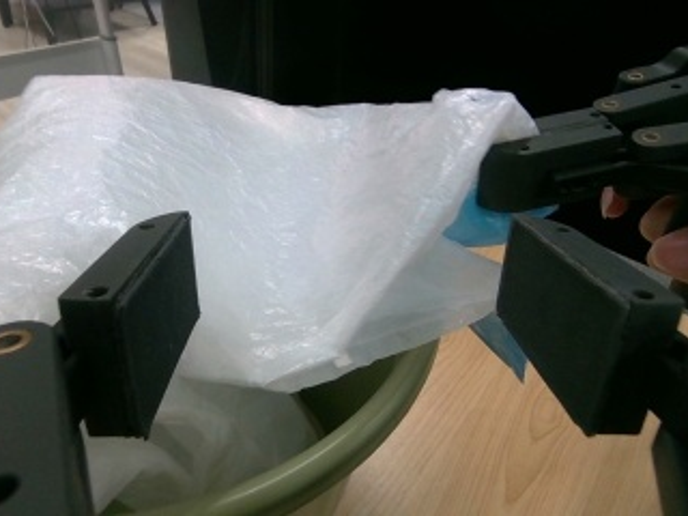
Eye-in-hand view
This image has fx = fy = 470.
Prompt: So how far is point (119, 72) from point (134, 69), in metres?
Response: 0.825 m

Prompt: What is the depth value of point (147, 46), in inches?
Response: 111.5 in

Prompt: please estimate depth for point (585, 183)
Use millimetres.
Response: 154 mm

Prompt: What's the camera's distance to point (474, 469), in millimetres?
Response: 328 mm

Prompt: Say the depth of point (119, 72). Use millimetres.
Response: 1795 mm

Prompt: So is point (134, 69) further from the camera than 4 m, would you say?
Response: no

